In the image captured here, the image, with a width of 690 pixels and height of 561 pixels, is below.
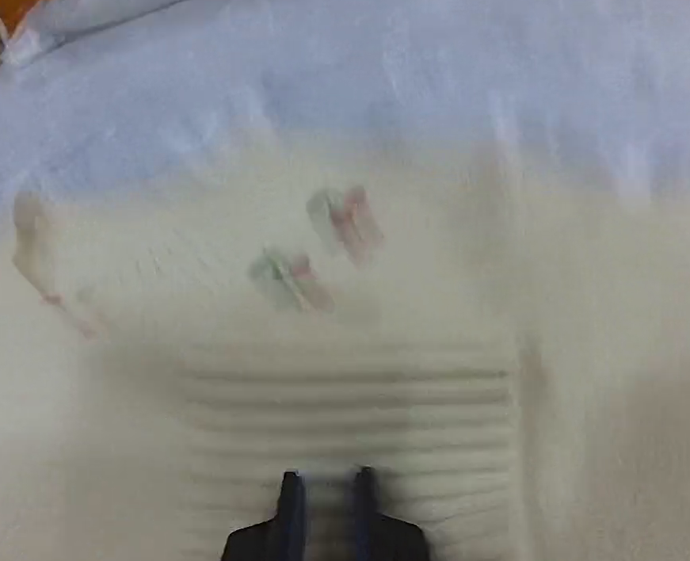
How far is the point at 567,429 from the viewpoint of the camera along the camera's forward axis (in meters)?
0.124

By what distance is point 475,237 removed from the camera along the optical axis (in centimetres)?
18.1

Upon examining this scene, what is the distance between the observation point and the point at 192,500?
13.3cm

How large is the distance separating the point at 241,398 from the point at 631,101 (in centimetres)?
25.4

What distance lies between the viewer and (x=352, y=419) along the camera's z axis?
0.141 metres

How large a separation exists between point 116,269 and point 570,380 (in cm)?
19.8

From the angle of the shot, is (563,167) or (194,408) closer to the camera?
(194,408)

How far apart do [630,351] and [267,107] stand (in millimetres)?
245

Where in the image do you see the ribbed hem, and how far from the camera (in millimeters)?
[347,414], 142 millimeters

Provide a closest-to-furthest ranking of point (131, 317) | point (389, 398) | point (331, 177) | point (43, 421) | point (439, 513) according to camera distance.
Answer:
point (439, 513) < point (389, 398) < point (43, 421) < point (131, 317) < point (331, 177)

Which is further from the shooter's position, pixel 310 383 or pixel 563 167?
pixel 563 167

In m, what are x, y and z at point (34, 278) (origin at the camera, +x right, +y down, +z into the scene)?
(-0.170, -0.008, 0.234)

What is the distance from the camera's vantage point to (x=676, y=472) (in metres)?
0.107

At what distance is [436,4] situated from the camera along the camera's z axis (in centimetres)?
38.6

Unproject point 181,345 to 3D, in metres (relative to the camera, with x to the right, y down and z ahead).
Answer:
(-0.061, 0.023, 0.175)

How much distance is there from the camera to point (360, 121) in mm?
255

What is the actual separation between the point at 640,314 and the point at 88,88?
0.540 m

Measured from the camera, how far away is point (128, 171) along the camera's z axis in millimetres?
284
